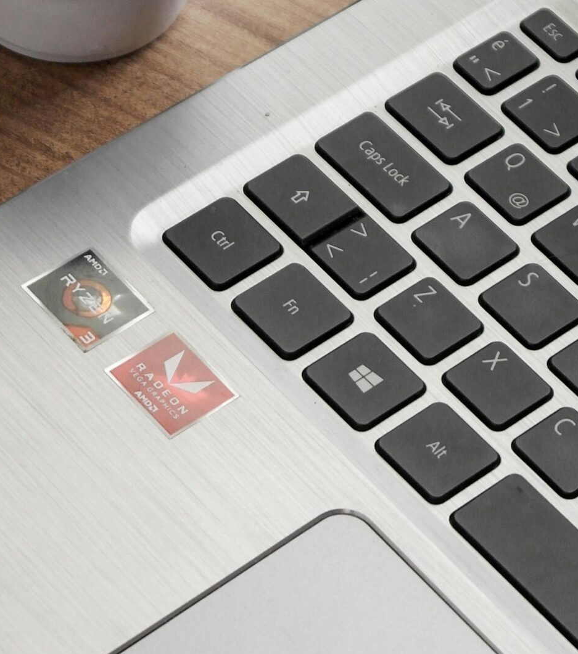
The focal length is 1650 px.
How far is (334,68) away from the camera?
49 cm

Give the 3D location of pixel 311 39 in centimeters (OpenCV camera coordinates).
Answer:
(1, -9, 50)

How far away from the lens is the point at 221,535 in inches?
16.5

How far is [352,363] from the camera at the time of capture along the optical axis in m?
0.44

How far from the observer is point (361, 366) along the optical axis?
44cm

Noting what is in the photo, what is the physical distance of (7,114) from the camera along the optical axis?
1.66 ft

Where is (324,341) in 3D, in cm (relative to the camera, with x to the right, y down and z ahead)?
(1, 0, 44)

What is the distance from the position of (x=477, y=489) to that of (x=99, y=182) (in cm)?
14

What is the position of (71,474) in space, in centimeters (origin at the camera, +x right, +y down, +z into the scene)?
(-5, 4, 42)

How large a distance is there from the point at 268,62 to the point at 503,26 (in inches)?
2.9

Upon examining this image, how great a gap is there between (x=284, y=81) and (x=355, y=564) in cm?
15

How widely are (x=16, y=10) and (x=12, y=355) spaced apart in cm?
12

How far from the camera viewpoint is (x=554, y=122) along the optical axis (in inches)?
18.9

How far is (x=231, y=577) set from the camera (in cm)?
41

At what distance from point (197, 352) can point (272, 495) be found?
4 cm

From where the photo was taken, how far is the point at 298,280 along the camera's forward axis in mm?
450

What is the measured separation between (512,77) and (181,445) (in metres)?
0.15

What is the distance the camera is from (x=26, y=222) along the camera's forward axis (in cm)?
46

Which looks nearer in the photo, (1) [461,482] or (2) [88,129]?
(1) [461,482]

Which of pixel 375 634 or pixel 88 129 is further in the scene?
pixel 88 129
